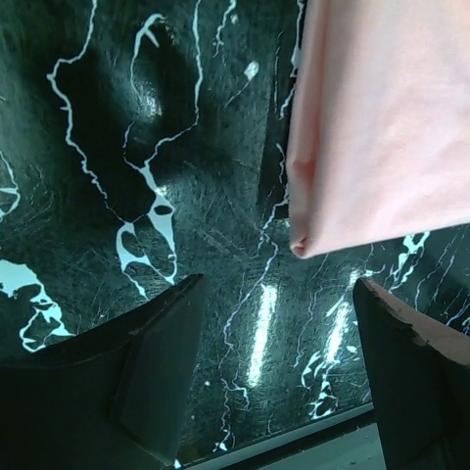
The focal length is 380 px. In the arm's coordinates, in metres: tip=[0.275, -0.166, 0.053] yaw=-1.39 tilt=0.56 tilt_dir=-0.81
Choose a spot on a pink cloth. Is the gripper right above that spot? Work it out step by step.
Pink cloth: at (434, 105)
Where the gripper would land: (237, 235)
Offset right in the image ≈ 0.084 m
Offset up in the image ≈ 0.058 m
Image right, in the arm's axes = (cos(yaw), sin(yaw)) = (cos(-1.39), sin(-1.39)) = (0.180, -0.984)
Image up, in the arm's axes = (-sin(yaw), cos(yaw)) = (0.984, 0.180)
Move = offset right · image right + offset up · image up = 0.084 · (0.180, -0.984) + 0.058 · (0.984, 0.180) = (0.072, -0.072) m
Target = tip + move = (0.275, -0.166) + (0.072, -0.072) = (0.347, -0.238) m
Length of the move = √(0.072² + (-0.072)²) = 0.102 m
Lined up (within 0.02 m)? 0.102 ≥ 0.02, so no
